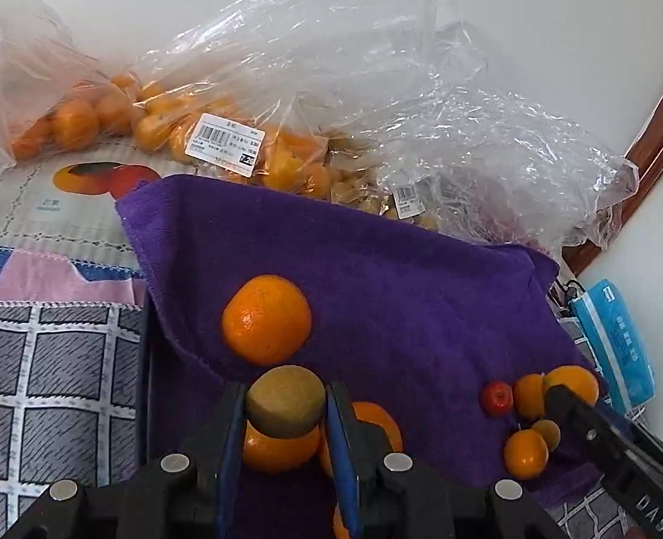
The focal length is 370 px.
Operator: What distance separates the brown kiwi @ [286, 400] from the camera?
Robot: Around 0.104 m.
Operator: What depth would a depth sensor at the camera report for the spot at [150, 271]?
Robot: Around 0.145 m.
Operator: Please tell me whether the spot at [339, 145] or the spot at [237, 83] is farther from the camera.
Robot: The spot at [339, 145].
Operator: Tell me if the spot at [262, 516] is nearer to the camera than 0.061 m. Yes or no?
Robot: No.
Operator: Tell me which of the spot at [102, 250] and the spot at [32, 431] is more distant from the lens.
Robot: The spot at [102, 250].
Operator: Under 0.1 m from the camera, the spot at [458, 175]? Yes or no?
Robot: No.
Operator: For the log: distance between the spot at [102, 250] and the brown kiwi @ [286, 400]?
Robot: Around 0.148 m.
